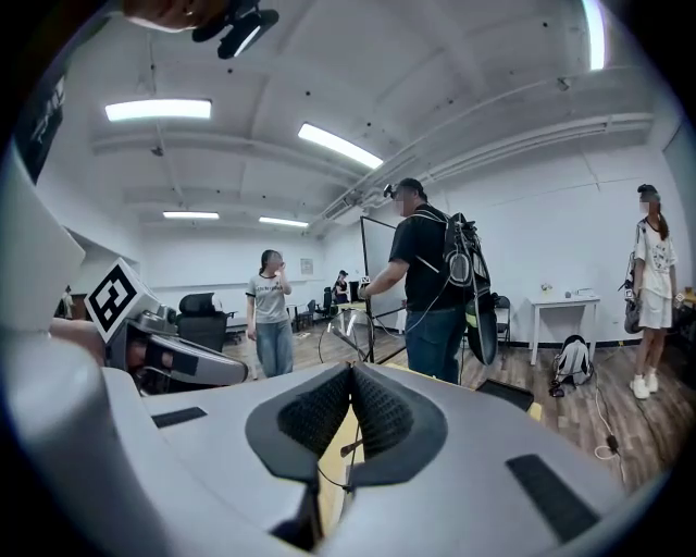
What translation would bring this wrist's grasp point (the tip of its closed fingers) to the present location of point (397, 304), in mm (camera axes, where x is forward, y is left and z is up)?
(1660, -506, -190)

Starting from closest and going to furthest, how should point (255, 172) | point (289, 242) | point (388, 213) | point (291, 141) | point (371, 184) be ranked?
point (291, 141), point (255, 172), point (371, 184), point (388, 213), point (289, 242)

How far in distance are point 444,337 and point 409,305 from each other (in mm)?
268

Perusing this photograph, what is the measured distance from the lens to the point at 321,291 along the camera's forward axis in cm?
613.3

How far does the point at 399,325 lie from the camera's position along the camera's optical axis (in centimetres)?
400.2

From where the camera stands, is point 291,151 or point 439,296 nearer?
point 439,296

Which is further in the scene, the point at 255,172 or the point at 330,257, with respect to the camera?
the point at 330,257

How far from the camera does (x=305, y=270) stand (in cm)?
585.8

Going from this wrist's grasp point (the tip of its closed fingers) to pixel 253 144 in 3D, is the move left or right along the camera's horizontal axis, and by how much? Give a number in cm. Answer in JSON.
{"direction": "left", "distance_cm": 161.7}

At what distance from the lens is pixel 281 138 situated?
221.5 cm

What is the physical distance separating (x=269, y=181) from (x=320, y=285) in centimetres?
387.3

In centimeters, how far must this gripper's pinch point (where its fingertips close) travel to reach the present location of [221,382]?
13.5

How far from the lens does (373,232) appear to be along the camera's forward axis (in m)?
1.582

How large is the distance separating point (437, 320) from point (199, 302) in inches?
67.39

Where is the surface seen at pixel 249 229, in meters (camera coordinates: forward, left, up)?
(4.825, 3.374, 1.748)

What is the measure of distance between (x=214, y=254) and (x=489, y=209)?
687.3 cm

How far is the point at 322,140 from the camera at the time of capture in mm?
1788

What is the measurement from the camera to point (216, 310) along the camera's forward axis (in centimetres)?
107.6

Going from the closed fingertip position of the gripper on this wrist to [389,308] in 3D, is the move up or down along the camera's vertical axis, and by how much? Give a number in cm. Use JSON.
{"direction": "down", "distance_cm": 21.9}

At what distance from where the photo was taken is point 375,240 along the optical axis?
1.592 m

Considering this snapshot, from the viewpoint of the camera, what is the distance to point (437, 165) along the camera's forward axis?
244.0 centimetres

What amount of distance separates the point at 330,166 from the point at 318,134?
138.2 cm

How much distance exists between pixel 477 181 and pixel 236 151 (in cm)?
438.0

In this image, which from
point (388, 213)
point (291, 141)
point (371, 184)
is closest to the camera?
point (291, 141)

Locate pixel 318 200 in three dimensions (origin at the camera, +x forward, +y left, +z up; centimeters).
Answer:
(437.6, 95.8, 230.8)

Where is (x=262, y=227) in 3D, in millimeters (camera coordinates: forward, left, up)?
(4967, 2961, 1794)

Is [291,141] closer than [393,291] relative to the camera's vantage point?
No
